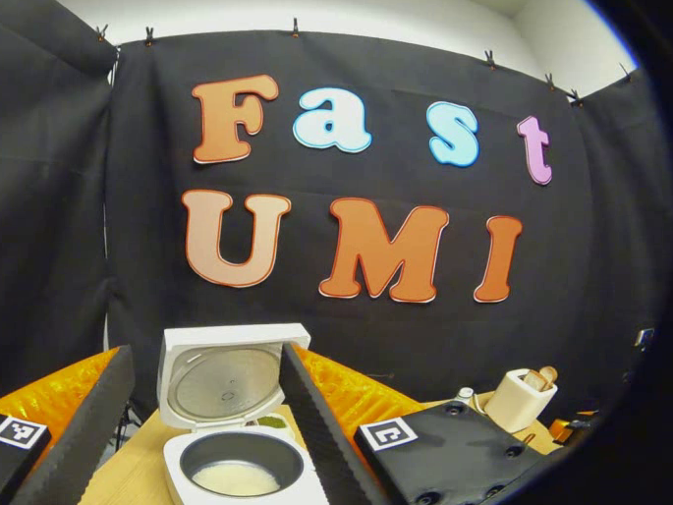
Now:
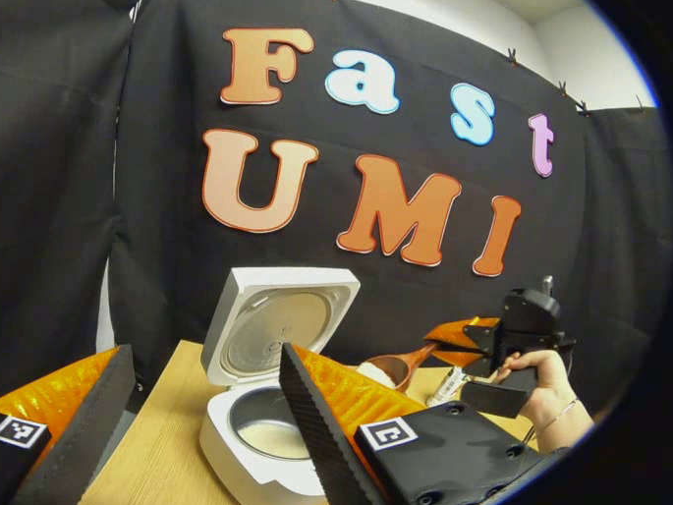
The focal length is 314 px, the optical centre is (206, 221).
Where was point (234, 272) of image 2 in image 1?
[167, 333]
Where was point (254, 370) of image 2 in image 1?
[211, 416]
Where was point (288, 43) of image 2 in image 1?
[253, 93]
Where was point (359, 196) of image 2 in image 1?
[337, 241]
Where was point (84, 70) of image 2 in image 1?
[64, 143]
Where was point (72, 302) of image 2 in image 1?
[70, 354]
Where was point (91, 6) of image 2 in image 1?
[64, 76]
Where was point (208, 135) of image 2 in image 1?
[186, 196]
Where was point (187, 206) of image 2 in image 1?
[175, 265]
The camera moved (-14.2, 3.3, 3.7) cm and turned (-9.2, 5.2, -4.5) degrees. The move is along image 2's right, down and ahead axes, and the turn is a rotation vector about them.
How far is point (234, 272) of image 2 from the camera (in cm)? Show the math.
Same point in image 1: (167, 333)
Lens distortion: too large to triangulate
Depth by eye ≈ 38.8 cm
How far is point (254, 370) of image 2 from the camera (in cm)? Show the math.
Same point in image 1: (211, 416)
Lens distortion: too large to triangulate
Depth by eye ≈ 46.7 cm
